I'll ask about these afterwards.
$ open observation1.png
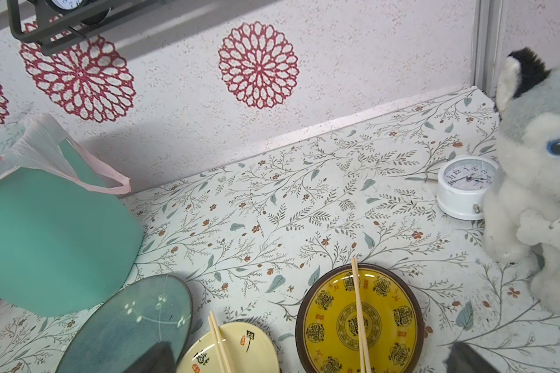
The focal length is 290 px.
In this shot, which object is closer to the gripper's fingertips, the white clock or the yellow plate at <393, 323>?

the yellow plate

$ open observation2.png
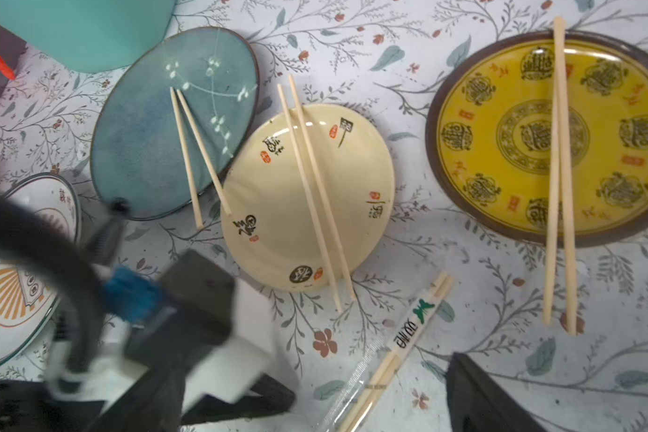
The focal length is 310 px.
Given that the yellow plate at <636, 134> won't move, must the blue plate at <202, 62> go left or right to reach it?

right

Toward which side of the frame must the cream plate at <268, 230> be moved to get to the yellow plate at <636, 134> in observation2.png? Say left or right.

right

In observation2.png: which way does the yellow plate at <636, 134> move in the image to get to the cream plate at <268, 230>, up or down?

down

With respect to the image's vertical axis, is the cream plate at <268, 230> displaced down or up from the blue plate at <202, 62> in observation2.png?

down

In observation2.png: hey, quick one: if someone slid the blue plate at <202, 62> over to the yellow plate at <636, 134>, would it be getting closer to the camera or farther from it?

closer

